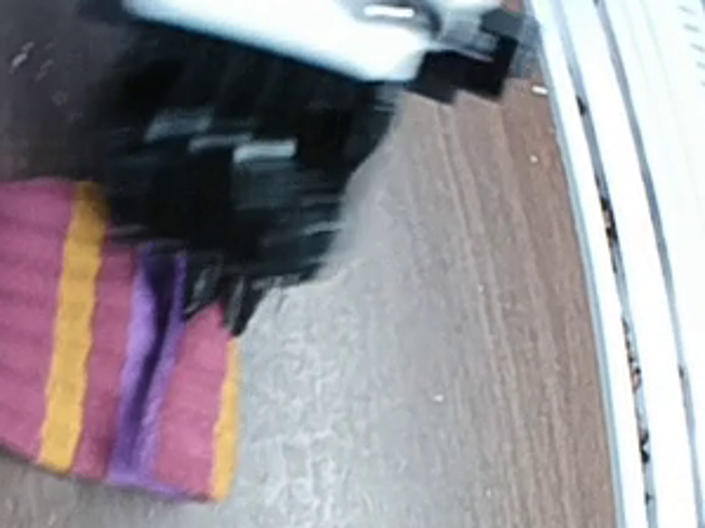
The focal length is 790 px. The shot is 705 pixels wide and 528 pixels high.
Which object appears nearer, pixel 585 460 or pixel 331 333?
pixel 331 333

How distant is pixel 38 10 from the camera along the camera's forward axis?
0.228 meters

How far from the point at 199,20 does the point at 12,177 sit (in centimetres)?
13.9

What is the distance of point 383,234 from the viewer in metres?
0.260

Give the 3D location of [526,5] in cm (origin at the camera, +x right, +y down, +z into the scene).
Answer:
(7.7, -11.0, 32.6)

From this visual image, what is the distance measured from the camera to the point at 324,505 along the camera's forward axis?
0.226 m

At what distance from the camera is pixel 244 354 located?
0.746ft

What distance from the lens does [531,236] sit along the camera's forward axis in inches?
11.36

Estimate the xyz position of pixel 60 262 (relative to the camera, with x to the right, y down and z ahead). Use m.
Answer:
(-0.079, 0.000, 0.206)

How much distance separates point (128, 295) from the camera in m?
0.208

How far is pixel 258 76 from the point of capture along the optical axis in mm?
94

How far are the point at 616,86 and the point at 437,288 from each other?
145 mm

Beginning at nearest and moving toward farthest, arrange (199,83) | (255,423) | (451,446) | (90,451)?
(199,83), (90,451), (255,423), (451,446)

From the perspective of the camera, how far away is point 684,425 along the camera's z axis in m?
0.300

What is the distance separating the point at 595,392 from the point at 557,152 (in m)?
0.094

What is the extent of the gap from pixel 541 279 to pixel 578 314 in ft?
0.068

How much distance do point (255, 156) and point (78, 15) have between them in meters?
0.177

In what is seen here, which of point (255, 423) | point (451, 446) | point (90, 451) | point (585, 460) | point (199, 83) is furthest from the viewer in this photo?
point (585, 460)

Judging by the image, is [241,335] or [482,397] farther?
[482,397]

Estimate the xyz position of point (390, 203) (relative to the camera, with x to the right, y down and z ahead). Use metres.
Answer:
(0.013, -0.020, 0.265)

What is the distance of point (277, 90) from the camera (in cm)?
9.4

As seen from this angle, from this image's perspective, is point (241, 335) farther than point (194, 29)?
Yes

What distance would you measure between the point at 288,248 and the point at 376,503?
156mm
